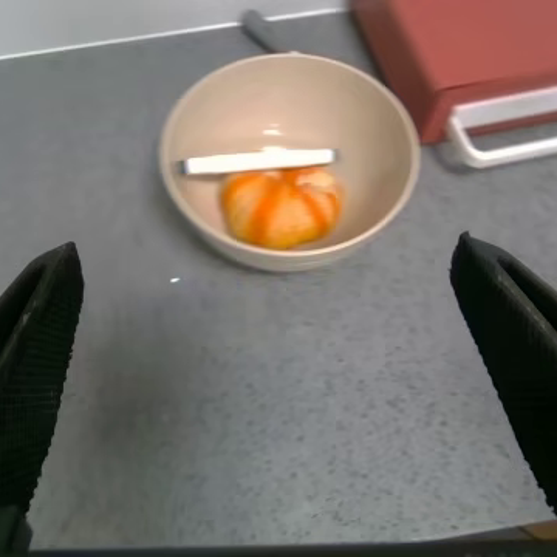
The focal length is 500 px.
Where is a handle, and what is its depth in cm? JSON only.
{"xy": [540, 101], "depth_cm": 46.0}
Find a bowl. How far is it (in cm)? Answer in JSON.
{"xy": [279, 101], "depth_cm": 46.1}
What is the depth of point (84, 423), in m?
0.399
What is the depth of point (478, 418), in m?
0.389
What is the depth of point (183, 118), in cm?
41.5
